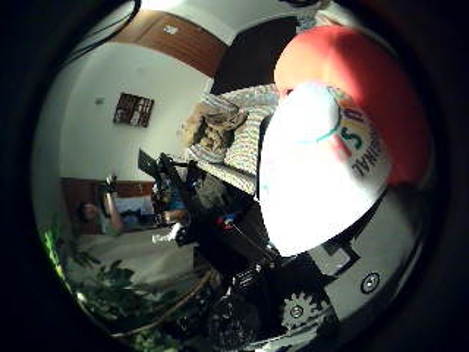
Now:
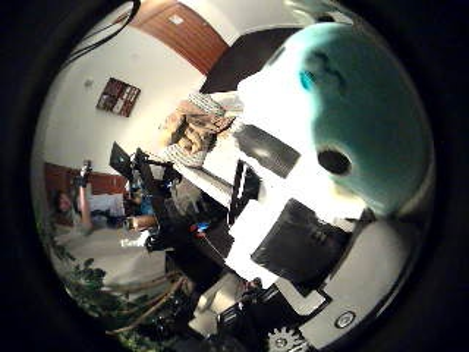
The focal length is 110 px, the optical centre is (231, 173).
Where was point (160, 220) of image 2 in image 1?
[190, 213]
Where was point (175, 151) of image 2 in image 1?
[197, 150]
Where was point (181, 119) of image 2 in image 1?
[200, 120]
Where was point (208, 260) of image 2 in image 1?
[236, 253]
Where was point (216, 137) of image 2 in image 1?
[233, 133]
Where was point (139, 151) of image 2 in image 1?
[164, 155]
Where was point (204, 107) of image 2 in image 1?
[219, 107]
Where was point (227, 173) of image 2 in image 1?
[248, 164]
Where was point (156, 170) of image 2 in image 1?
[180, 171]
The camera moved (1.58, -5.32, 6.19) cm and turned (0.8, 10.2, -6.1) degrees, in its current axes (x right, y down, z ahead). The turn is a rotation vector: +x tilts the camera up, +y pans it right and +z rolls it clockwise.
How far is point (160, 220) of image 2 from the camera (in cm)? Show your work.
Same point in image 1: (190, 213)
Lens distortion: too large to triangulate
Depth by eye ≈ 57.6 cm
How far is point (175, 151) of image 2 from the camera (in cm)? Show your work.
Same point in image 1: (197, 150)
Lens distortion: too large to triangulate
Depth by eye ≈ 82.7 cm
